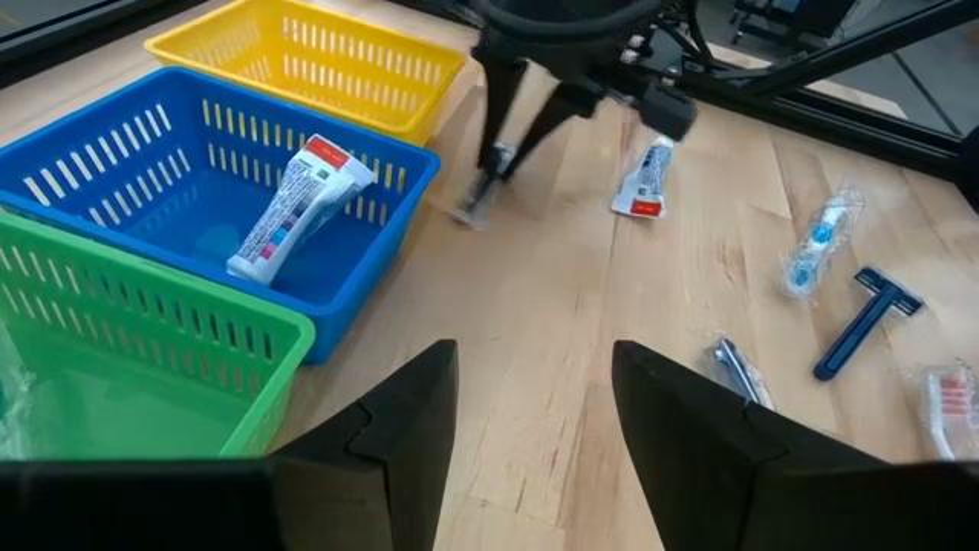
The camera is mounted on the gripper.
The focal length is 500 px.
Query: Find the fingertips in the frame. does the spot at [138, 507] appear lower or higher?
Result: lower
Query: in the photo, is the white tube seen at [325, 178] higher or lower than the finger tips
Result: higher
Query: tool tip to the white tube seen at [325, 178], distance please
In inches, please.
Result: 7.0
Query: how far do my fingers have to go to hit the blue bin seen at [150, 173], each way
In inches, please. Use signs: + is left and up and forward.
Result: (7.4, 0.8, 6.3)
